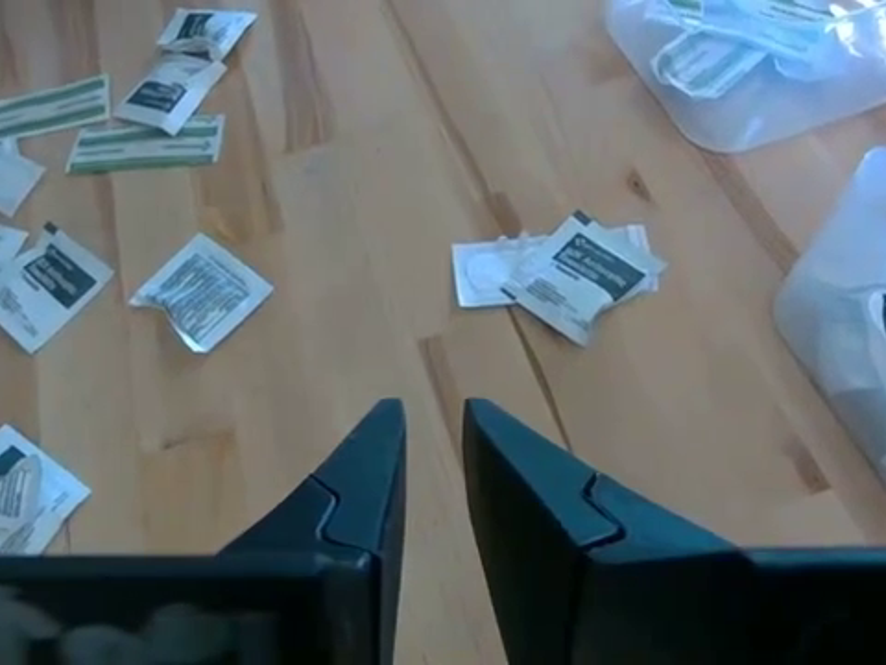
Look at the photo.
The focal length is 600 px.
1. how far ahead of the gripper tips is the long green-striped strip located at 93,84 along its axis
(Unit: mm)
about 300 mm
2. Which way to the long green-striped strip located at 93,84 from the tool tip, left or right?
left
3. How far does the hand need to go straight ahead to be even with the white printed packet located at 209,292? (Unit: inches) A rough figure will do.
about 7 in
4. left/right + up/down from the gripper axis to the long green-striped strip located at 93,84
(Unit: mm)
left: 193 mm, up: 67 mm
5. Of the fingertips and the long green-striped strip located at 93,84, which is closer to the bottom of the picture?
the fingertips
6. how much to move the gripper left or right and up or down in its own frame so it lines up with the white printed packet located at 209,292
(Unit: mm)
left: 98 mm, down: 30 mm
